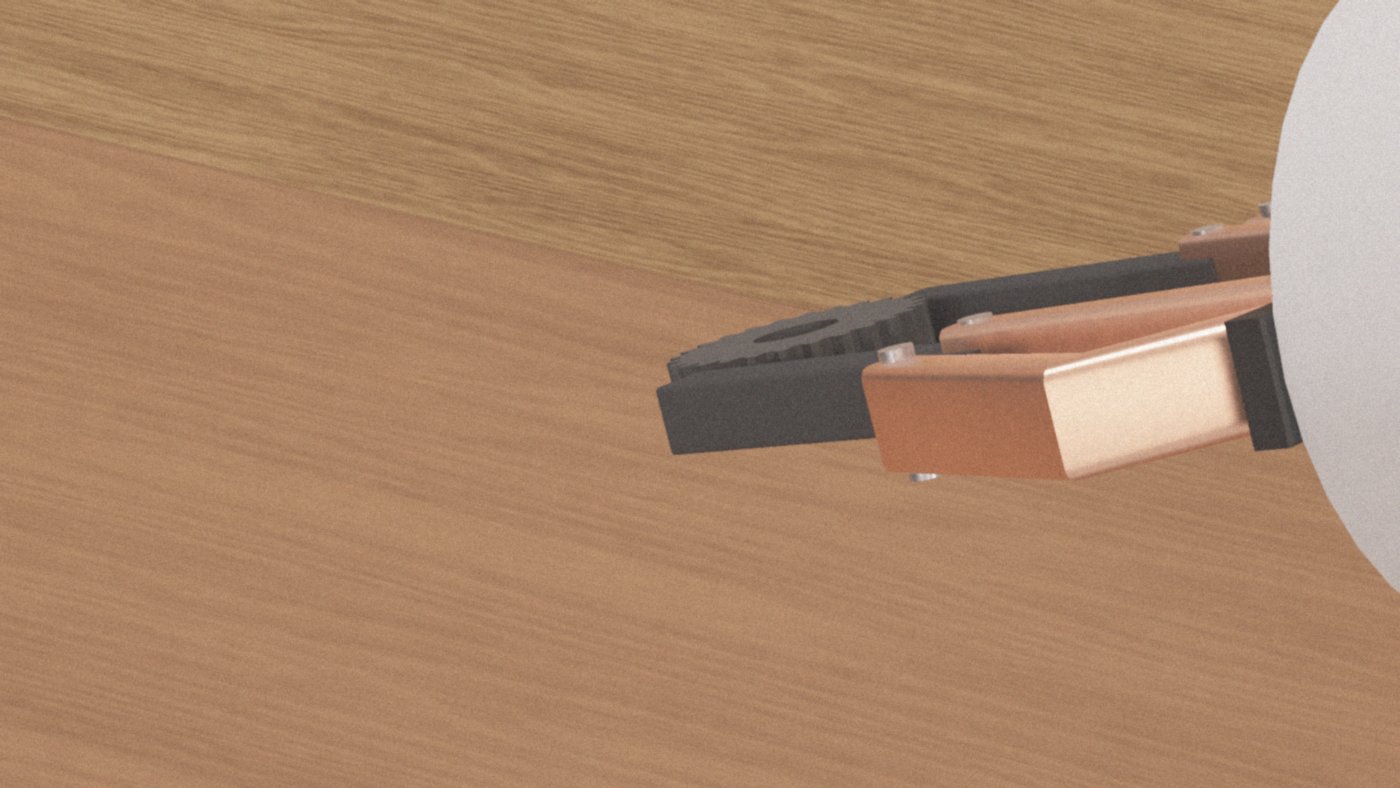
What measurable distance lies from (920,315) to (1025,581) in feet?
0.862

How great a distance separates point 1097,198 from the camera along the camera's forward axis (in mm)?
1911

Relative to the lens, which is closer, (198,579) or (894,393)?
(894,393)

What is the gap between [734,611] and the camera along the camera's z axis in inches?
32.11

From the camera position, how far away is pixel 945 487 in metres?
0.827

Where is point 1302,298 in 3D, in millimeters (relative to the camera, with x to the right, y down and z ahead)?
(67, -11, 448)

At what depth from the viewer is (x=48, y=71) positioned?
6.416 ft

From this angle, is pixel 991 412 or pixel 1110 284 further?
pixel 1110 284

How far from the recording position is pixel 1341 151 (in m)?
0.447

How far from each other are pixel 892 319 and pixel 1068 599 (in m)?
0.271

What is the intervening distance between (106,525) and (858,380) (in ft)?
1.121

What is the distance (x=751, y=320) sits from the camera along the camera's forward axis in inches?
33.29

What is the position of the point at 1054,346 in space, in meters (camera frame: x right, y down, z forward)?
(0.044, -0.006, 0.497)

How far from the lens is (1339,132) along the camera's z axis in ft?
1.470

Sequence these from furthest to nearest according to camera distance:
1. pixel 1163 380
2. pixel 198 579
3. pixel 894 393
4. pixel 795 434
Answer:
1. pixel 198 579
2. pixel 795 434
3. pixel 894 393
4. pixel 1163 380

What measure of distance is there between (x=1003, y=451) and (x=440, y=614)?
1.174 feet

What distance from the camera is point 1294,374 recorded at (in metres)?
0.451

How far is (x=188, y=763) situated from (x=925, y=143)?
115.9cm

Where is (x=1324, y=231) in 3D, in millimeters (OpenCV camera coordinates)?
(69, -18, 446)

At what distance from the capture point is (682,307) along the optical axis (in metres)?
0.847

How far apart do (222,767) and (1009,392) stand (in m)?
0.368

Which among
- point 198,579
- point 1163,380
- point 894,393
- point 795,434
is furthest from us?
point 198,579
